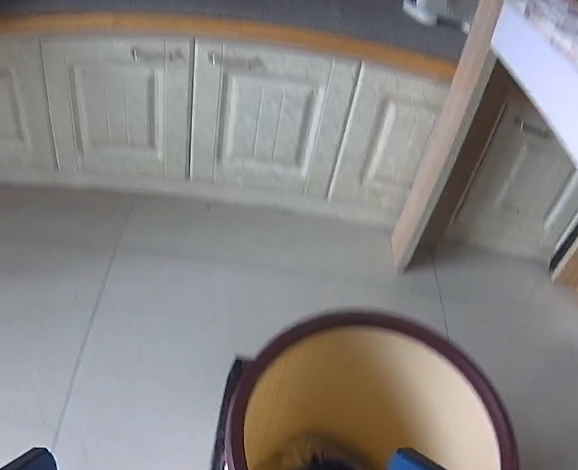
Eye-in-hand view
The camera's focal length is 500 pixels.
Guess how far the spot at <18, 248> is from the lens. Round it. 111 cm
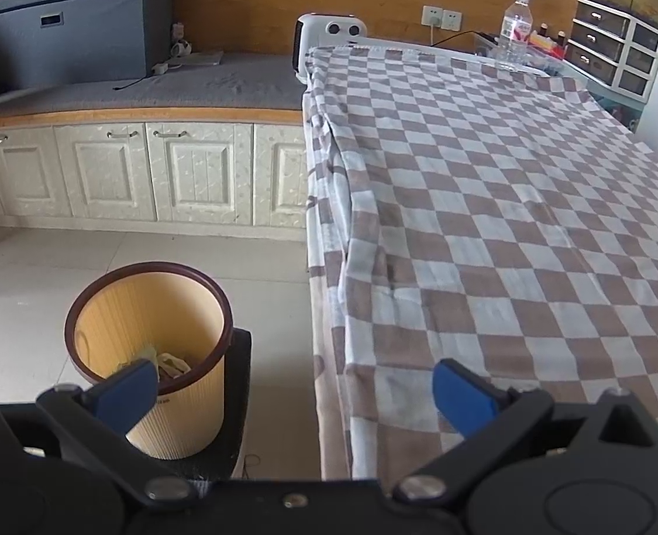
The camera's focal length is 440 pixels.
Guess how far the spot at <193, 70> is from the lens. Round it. 142 cm
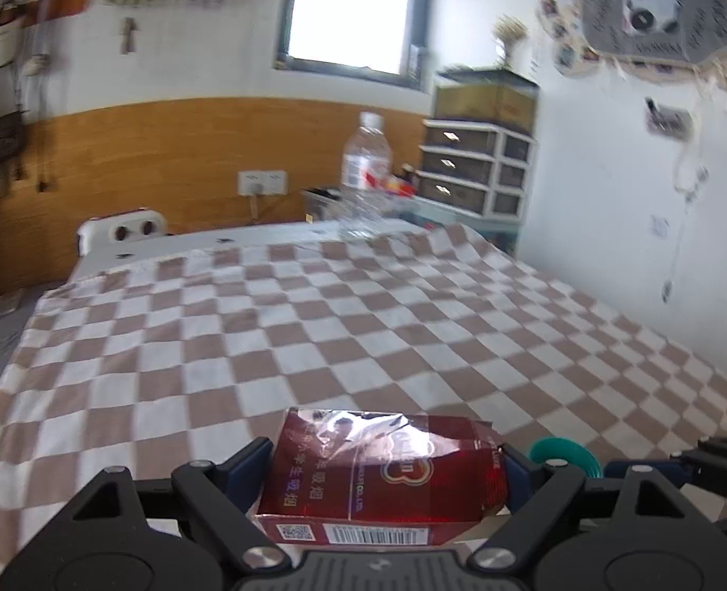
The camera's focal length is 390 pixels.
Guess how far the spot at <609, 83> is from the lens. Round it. 88 cm
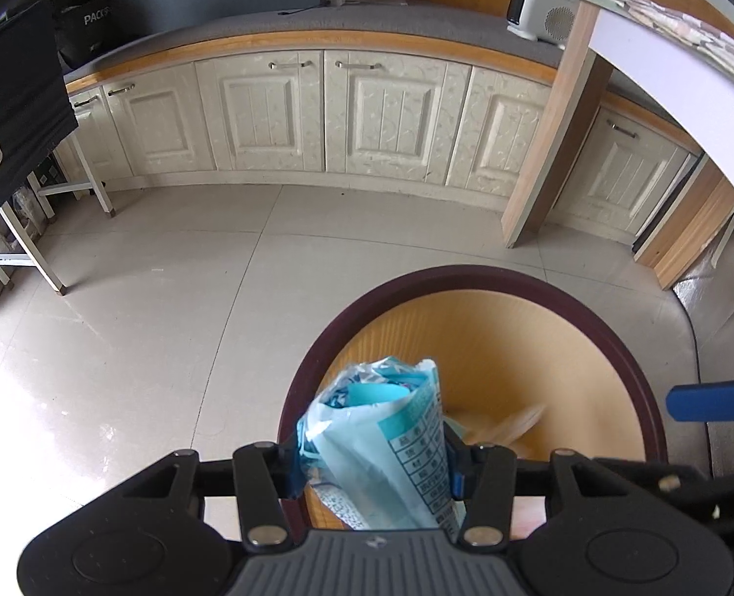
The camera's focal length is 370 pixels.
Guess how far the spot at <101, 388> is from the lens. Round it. 69 cm
